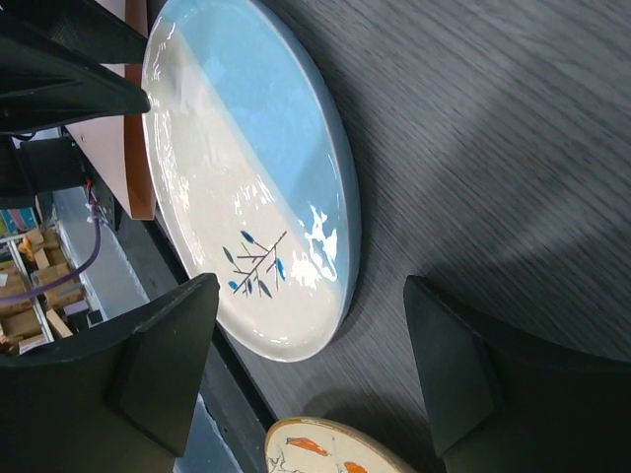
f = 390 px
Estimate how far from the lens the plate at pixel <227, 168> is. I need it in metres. Estimated at 0.219 metres.
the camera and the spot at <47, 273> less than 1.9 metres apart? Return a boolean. false
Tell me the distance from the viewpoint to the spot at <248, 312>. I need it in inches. Looks like 9.9 inches.
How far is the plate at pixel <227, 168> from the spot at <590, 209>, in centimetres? Close to 17.3 centimetres.
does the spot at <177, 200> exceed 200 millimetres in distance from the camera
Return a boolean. true
